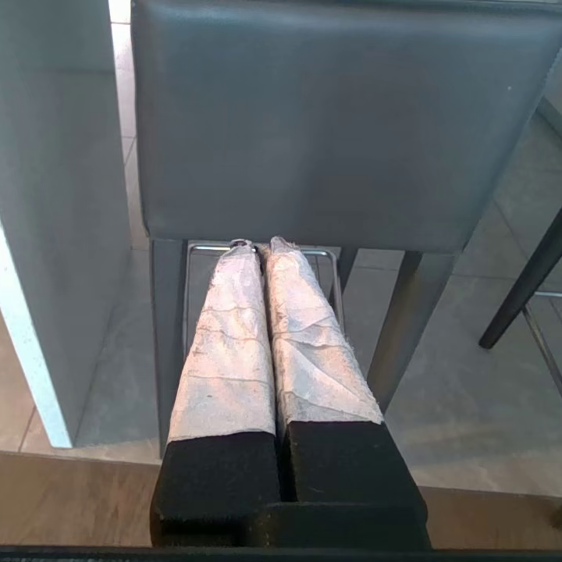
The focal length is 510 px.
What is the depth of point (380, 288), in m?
1.268
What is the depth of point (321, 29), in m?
0.405
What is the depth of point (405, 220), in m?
0.539
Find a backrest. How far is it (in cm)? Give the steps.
Pixel: (336, 112)
Edge pixels: (136, 126), (523, 126)
Size in the image = 523 - 136 = 387 px
Real size ~ 35.3 cm
Distance from the camera = focal length * real size / size in the image = 510 * 35.3 / 387 = 46.5 cm
